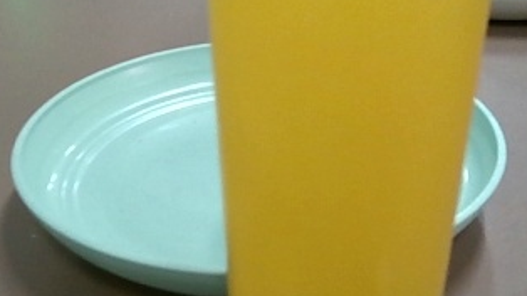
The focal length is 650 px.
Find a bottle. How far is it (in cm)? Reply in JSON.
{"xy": [348, 126], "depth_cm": 10.4}
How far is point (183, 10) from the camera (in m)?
0.49
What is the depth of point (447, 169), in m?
0.12
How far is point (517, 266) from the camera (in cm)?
22.9
